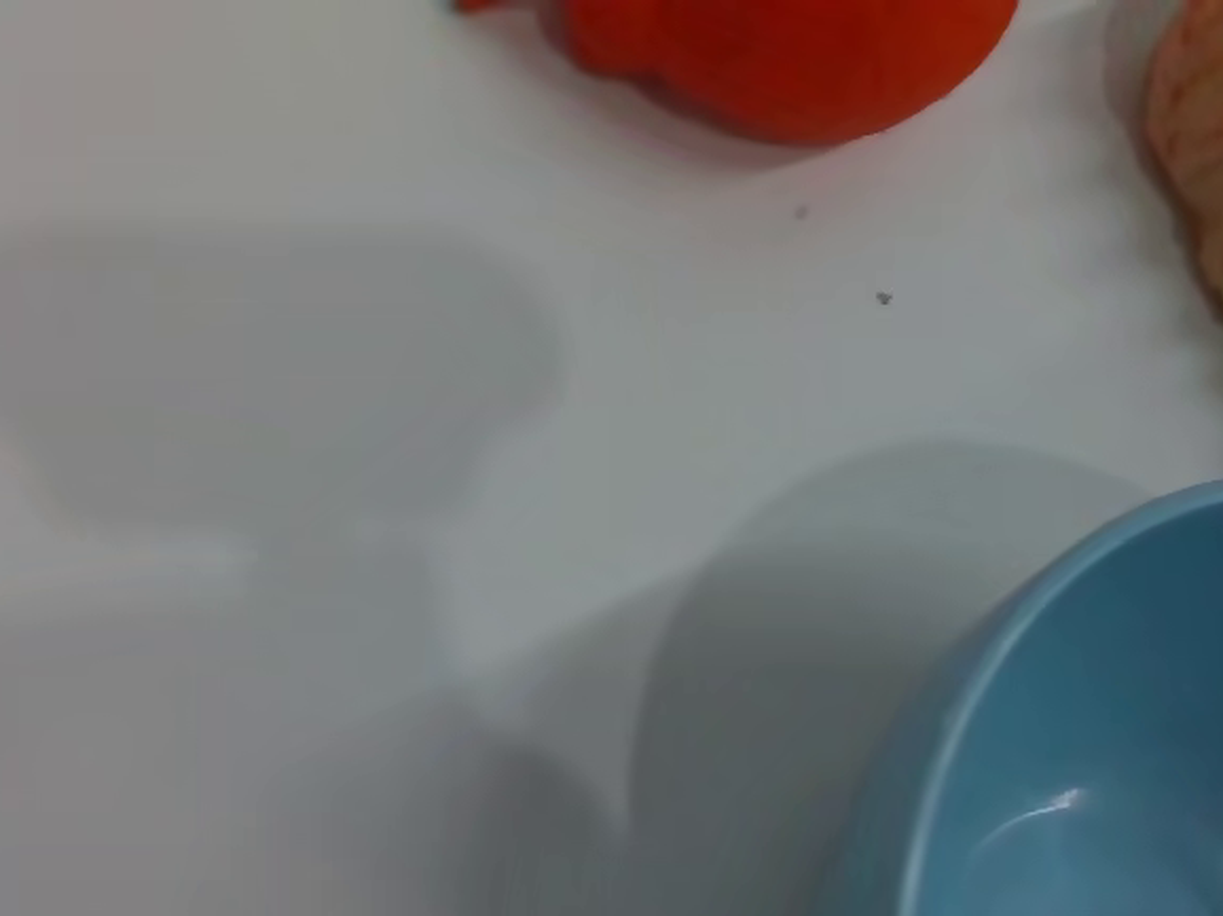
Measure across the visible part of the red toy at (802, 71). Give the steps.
Physical size ≈ 7.0 cm
Edge pixels: (595, 71), (970, 71)
Size in the image = 970 - 595 = 375 px
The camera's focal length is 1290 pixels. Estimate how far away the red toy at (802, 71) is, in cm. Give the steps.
Distance = focal length × physical size / size in the image = 1290 × 7.0 / 375 = 24.1 cm
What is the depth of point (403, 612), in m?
0.221
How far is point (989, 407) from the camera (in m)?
0.258
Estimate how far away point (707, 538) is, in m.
0.237
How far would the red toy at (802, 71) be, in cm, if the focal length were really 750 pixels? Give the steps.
Distance = focal length × physical size / size in the image = 750 × 7.0 / 375 = 14.0 cm
